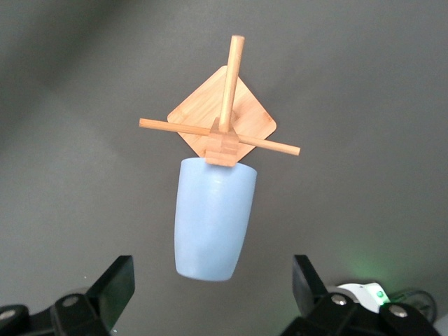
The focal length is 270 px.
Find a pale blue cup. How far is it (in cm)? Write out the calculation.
Pixel: (215, 194)
Endpoints: (176, 215), (246, 225)
Size in pixels = √((246 - 176)² + (225 - 215)²) = 71 px
True size ≈ 6.7 cm
Depth = focal length · true size / size in pixels = 270 · 6.7 / 71 = 25.5 cm
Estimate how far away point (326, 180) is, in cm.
57.8
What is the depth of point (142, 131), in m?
0.549
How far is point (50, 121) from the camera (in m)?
0.541
